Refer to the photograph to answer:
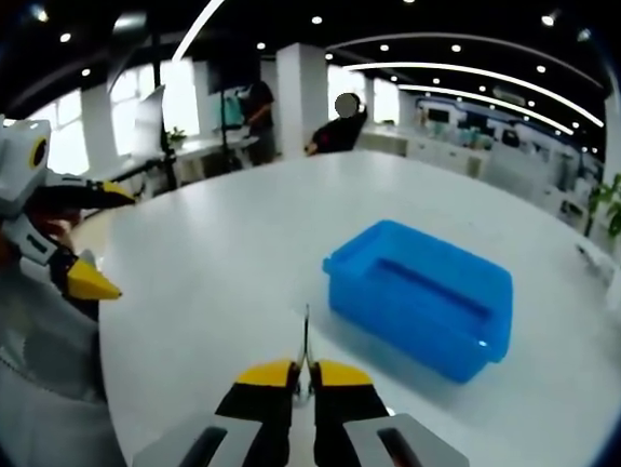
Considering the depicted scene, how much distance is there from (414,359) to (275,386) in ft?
0.472

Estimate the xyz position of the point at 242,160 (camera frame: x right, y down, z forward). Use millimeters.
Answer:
(-699, -767, 2229)

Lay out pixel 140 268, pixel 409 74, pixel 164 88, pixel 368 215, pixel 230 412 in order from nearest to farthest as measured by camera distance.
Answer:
pixel 230 412
pixel 140 268
pixel 368 215
pixel 164 88
pixel 409 74

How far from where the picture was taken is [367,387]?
2.76 inches

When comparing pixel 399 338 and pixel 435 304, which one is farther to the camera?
pixel 435 304

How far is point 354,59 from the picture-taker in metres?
3.970

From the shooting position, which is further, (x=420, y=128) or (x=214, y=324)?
(x=420, y=128)

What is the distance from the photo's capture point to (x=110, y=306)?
197mm

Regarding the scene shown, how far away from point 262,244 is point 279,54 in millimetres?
4410

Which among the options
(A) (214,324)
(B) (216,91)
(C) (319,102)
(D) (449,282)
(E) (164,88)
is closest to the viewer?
(A) (214,324)

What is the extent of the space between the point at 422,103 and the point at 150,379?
6381 mm

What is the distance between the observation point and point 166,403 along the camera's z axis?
0.377 ft

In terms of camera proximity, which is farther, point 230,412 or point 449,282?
point 449,282

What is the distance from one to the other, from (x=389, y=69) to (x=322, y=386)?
6259mm

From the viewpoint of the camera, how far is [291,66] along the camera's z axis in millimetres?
3184

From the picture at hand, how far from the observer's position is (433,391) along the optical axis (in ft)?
0.423

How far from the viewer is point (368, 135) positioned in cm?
320.9

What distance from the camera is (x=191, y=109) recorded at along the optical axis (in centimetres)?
322.3

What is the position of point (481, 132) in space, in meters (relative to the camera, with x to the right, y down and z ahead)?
(3.726, -2.271, 3.614)

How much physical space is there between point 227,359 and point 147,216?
44.8 centimetres

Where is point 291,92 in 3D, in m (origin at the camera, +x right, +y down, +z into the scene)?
(-0.314, -2.472, 3.451)

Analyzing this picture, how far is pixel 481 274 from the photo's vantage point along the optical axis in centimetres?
19.3

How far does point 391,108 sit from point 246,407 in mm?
6450
